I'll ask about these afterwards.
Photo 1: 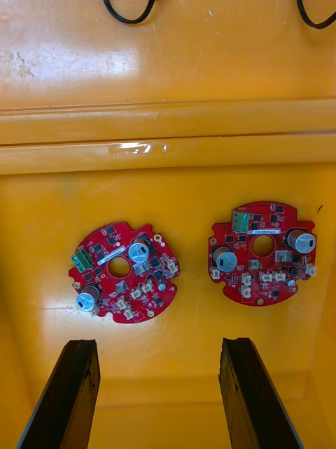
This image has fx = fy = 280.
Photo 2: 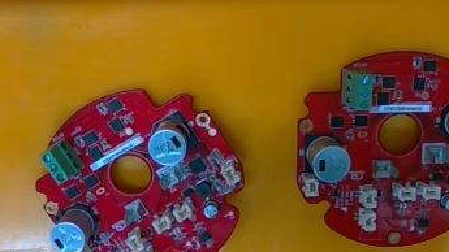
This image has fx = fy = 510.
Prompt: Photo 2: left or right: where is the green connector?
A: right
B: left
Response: B

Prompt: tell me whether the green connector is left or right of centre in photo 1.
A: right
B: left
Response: B

